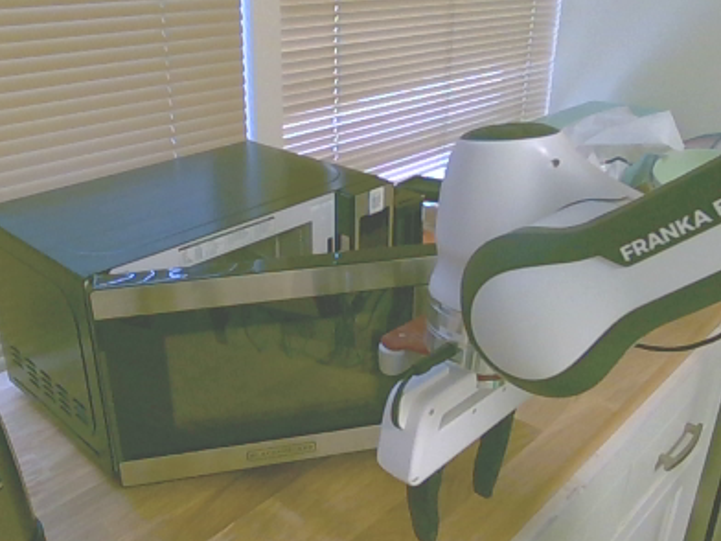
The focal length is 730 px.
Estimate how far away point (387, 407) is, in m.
0.535
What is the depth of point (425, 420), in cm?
51.9
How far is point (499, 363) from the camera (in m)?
0.417
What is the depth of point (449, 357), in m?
0.541
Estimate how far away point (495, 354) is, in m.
0.415
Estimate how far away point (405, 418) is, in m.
0.523
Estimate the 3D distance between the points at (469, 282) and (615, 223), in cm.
9.3
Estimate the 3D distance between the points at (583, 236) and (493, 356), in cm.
8.6
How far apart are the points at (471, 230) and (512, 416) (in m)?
0.220
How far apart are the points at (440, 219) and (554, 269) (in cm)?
15.3
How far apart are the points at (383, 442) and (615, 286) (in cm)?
23.3
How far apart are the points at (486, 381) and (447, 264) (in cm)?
9.9
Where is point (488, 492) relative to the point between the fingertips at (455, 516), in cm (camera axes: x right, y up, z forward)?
3.4, 1.6, 1.8
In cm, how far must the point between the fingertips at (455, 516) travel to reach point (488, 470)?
5.1
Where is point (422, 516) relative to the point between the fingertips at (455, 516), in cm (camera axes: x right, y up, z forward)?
-3.6, 1.7, -4.8
